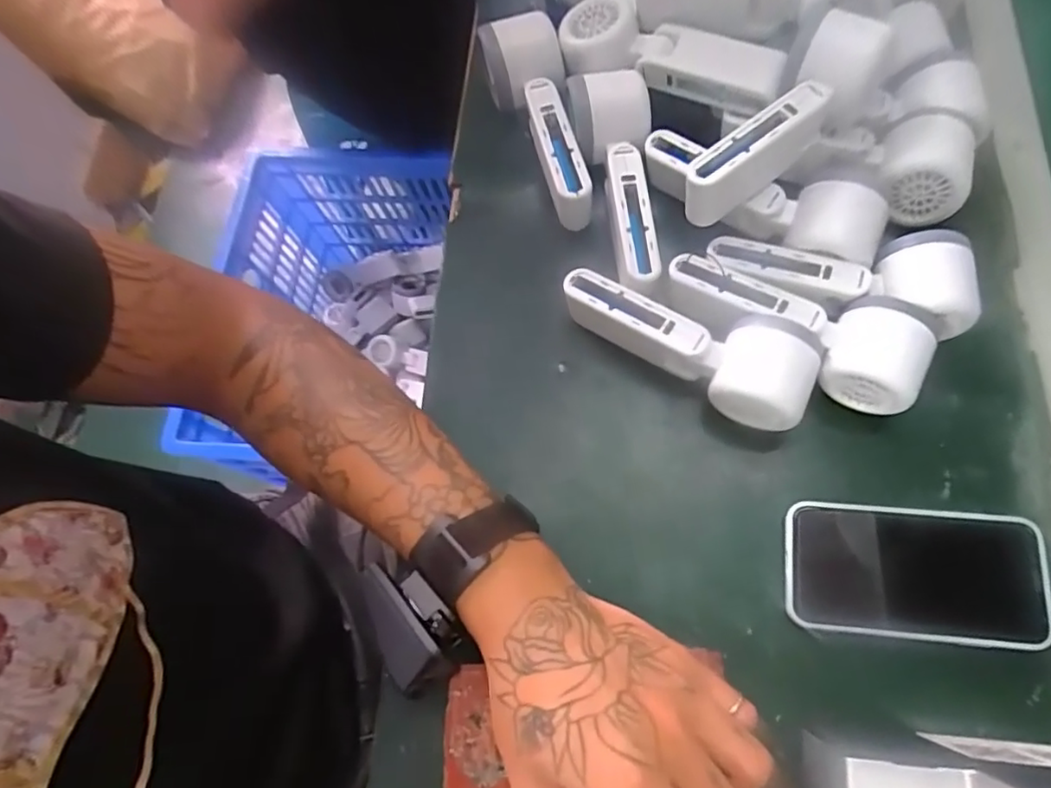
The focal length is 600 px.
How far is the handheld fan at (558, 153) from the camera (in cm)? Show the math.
Edge pixels: (516, 15), (569, 230)
Real size ≈ 16.1 cm
Size in the image = sqrt((569 - 516)^2 + (230 - 15)^2) = 221 px
Depth = focal length * real size / size in the image = 600 * 16.1 / 221 = 43.7 cm
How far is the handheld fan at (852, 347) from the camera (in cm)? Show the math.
Edge pixels: (670, 300), (932, 362)
Real size ≈ 16.9 cm
Size in the image = sqrt((932 - 670)^2 + (362 - 300)^2) = 269 px
Depth = focal length * real size / size in the image = 600 * 16.9 / 269 = 37.7 cm
